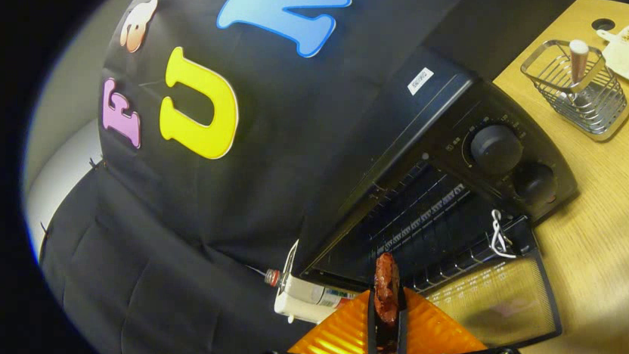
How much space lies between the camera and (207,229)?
0.86m

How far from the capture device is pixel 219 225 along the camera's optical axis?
825mm

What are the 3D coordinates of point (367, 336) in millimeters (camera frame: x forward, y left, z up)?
(77, -17, -73)

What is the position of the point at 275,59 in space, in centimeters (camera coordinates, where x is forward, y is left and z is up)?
(46.3, 10.1, 28.2)

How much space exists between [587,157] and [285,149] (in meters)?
0.60

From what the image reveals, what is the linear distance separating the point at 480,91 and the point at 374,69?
1.177 feet

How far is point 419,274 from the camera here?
26.9cm

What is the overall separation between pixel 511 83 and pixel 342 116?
1.173 feet

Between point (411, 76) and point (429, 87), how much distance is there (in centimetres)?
7.6

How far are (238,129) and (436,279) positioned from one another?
573 mm

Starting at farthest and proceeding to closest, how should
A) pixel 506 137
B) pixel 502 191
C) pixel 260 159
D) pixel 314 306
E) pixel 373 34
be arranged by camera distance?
pixel 260 159 → pixel 314 306 → pixel 373 34 → pixel 502 191 → pixel 506 137

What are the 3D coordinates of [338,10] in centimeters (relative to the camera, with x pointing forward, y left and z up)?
(37.1, -1.5, 36.9)

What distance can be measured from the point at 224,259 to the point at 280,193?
47.0 centimetres

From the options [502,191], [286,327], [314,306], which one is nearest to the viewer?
[502,191]

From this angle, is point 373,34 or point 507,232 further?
point 373,34

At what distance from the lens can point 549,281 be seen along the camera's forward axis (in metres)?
0.11

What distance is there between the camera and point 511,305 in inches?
5.59

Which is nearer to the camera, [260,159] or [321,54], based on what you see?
[321,54]

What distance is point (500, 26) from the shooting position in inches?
10.36

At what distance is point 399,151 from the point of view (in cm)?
15.2

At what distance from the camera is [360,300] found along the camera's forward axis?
113mm

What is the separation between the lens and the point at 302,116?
543 millimetres
